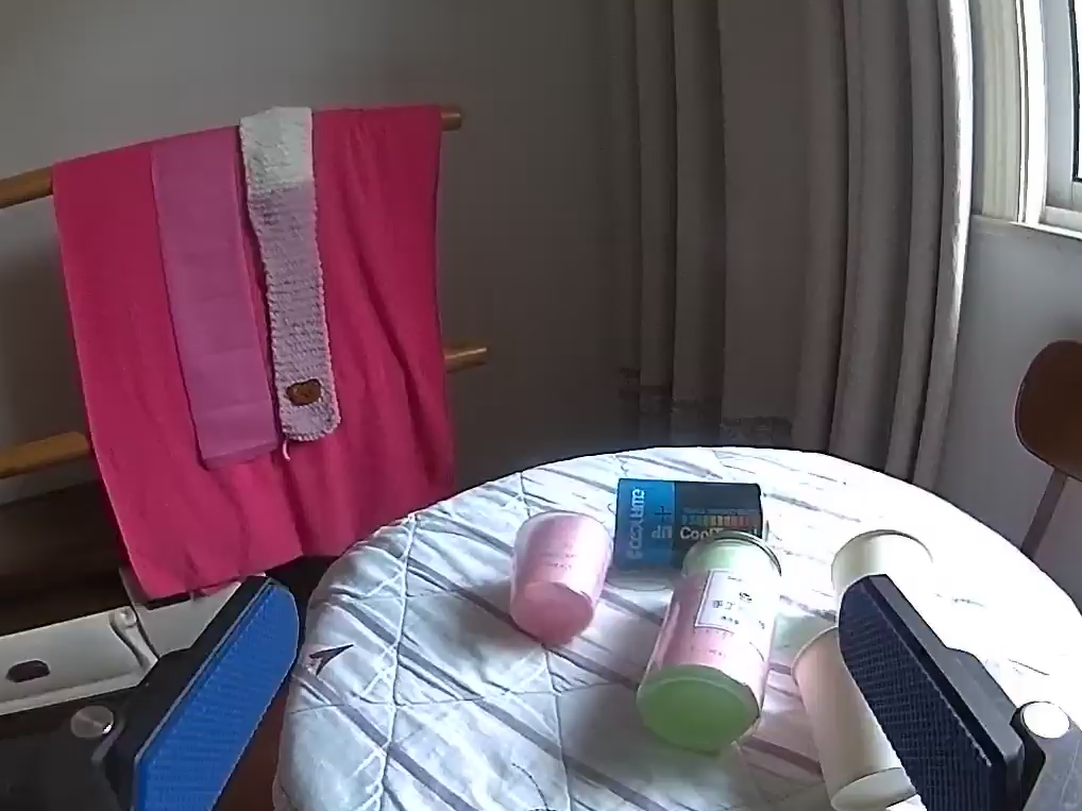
(1) The pink cup — how long is it? Reply in plain English.
Solution: close to 91 mm
(2) Ignore everything else; how wide is the pink cup? Reply in plain English.
Solution: 60 mm, roughly.
(3) closest to cam between the pink-and-green jar and the pink cup? Reply in plain English.
Solution: The closer one is the pink-and-green jar.
